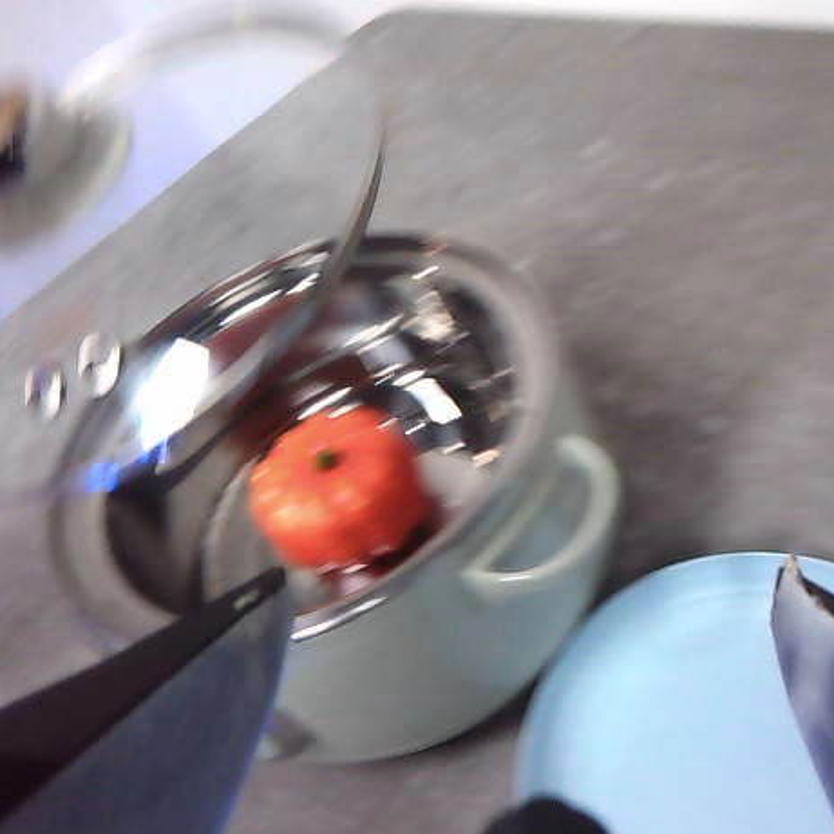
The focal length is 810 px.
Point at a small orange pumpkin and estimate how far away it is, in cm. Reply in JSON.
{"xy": [341, 485], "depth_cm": 36.3}
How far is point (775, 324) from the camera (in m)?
0.49
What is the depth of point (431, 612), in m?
0.30
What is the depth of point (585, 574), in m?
0.35
